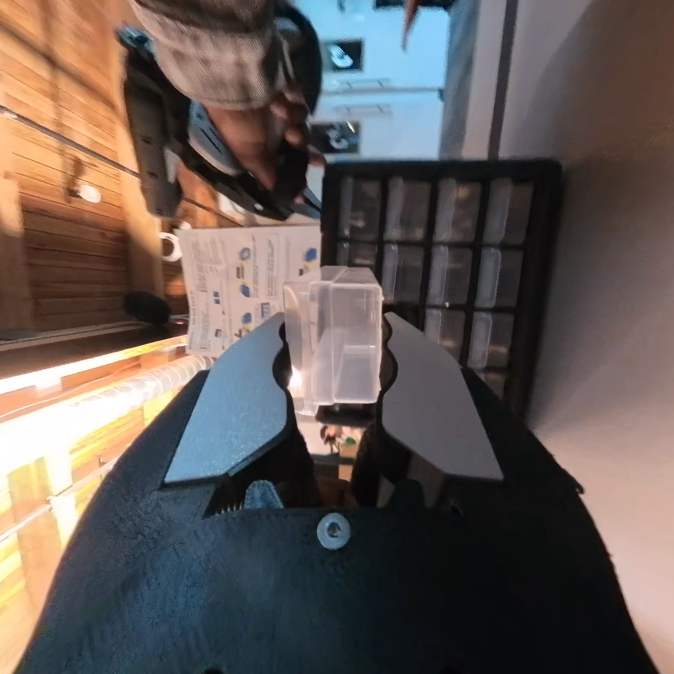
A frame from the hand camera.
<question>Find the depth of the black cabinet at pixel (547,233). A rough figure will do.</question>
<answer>10 inches</answer>
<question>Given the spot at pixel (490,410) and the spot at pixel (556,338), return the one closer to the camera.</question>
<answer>the spot at pixel (490,410)</answer>
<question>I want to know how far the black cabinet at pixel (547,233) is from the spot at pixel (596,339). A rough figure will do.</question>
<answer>4 inches</answer>
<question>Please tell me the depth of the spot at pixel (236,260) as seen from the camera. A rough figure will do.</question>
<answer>23 inches</answer>
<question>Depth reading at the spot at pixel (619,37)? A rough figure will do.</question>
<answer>8 inches</answer>
